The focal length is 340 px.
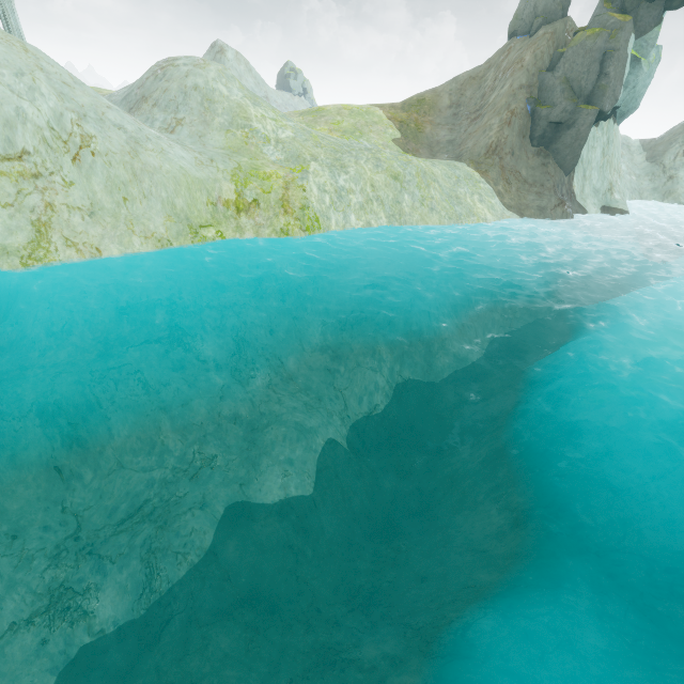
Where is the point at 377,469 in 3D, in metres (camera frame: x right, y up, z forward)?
(1.73, -6.18, 16.55)

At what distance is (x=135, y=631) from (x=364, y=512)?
8.94 meters

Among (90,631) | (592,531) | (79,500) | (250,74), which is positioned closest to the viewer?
(592,531)

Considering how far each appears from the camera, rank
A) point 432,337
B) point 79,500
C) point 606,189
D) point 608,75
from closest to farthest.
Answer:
1. point 79,500
2. point 432,337
3. point 608,75
4. point 606,189

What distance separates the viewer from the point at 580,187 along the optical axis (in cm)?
3359

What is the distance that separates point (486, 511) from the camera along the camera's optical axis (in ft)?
40.1

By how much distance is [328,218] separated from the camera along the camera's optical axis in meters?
20.3

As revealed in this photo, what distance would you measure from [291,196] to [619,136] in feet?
138

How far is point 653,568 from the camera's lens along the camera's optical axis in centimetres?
780

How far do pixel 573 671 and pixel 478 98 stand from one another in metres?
43.5

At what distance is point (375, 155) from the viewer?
77.8 feet

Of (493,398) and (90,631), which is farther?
(493,398)

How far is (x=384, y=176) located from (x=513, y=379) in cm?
1541

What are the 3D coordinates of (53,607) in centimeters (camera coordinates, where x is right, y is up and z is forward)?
(-813, -750, 966)

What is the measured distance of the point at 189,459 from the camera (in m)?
12.4

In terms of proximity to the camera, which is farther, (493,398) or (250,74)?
(250,74)

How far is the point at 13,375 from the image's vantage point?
1115 cm

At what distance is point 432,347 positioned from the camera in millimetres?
19703

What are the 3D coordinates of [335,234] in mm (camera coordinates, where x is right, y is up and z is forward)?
(-414, 6399, 20375)

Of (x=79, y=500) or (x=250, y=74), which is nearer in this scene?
(x=79, y=500)

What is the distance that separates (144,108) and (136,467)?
21463 mm

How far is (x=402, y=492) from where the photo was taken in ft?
52.5

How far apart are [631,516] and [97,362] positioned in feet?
55.6
